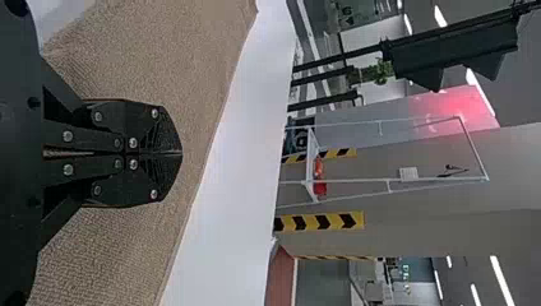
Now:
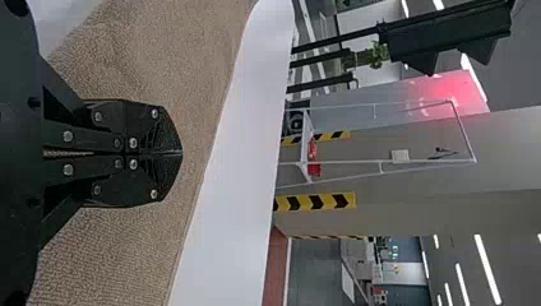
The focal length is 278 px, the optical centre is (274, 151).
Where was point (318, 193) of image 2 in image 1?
[324, 212]
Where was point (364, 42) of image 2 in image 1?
[368, 59]
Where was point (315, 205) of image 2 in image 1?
[322, 226]
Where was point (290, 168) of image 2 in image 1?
[295, 187]
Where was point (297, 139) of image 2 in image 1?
[303, 157]
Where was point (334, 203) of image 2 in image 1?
[342, 223]
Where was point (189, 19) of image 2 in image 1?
[175, 40]
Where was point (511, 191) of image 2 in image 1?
[528, 211]
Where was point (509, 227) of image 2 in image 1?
[528, 248]
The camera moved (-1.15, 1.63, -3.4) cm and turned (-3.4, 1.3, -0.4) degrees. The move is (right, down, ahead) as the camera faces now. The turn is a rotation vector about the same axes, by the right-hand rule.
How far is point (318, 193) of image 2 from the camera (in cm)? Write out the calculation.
Same point in image 1: (324, 212)
Lens distortion: small
Corrected for the turn = (324, 212) rotated by (3.4, -1.3, 0.4) degrees = (317, 195)
Disparity in y = 195 − 193 = 2 px, too small to triangulate
Depth ≈ 221.8 cm
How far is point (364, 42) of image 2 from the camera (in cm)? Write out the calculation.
Same point in image 1: (368, 59)
Lens distortion: small
Corrected for the turn = (368, 59) rotated by (3.4, -1.3, 0.4) degrees = (364, 42)
Disparity in x = 364 − 364 = 0 px, too small to triangulate
Depth ≈ 935.2 cm
